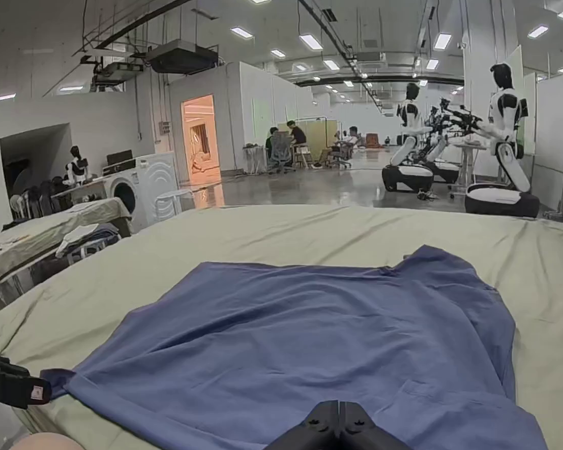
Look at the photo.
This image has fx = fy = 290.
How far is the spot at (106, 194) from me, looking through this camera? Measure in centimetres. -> Approx. 294.5 centimetres.
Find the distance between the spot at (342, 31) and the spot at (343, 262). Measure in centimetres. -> Approx. 986.3 centimetres.
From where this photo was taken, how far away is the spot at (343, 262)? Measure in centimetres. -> Approx. 63.4 centimetres.
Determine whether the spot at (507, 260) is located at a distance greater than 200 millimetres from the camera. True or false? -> True.
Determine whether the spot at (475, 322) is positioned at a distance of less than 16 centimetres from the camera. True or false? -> False.
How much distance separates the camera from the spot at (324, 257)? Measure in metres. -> Approx. 0.680 metres.
